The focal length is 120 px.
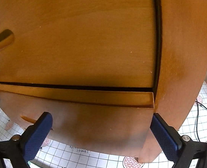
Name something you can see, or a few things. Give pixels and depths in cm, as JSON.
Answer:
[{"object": "white grid cloth", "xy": [97, 166], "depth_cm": 28.5}]

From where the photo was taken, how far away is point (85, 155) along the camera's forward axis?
1.038 ft

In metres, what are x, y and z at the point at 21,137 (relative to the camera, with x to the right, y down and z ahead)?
(-0.061, 0.041, 0.066)

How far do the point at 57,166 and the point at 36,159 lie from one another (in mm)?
90

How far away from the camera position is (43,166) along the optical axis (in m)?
0.282

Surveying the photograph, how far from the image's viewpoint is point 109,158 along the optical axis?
0.304 m

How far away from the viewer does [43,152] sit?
324 millimetres

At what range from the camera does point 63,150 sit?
1.079 feet

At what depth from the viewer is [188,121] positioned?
0.326m

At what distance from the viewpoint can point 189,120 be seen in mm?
327

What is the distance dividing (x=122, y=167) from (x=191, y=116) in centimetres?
29.9

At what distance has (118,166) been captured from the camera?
28.1 cm

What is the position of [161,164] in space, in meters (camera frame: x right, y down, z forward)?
(0.171, 0.239, 0.255)
